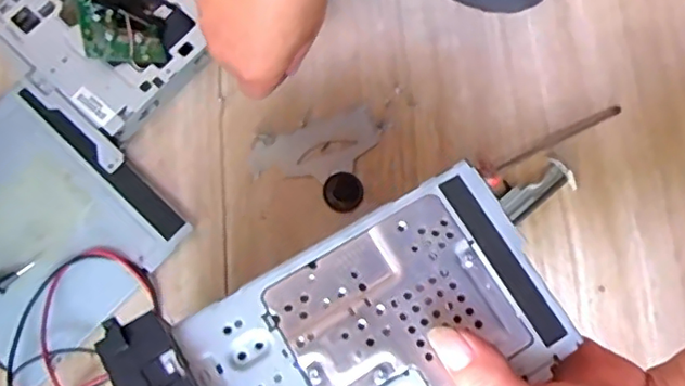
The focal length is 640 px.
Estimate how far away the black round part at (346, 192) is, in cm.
47.4
